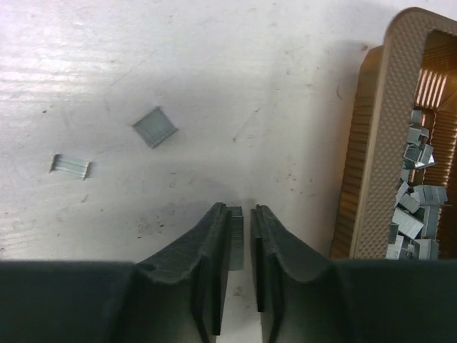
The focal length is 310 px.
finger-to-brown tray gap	0.067 metres
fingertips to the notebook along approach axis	notebook not found
